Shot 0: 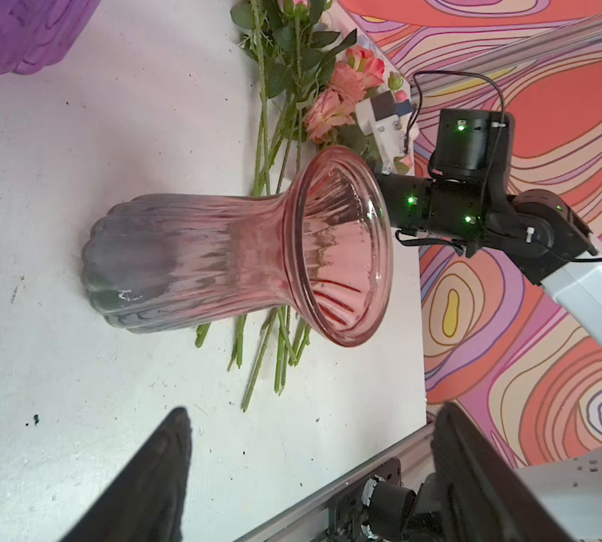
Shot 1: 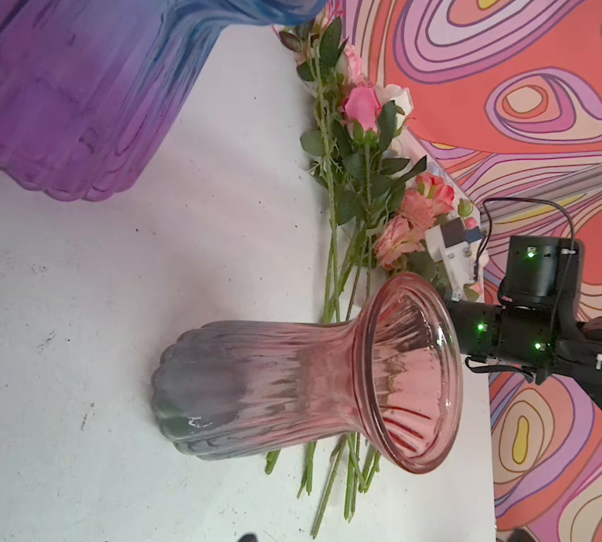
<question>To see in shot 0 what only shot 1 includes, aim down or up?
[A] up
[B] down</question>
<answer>[A] up</answer>
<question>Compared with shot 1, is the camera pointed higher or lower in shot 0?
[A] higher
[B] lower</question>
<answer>[B] lower</answer>
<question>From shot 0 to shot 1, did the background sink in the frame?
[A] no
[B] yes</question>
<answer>[B] yes</answer>
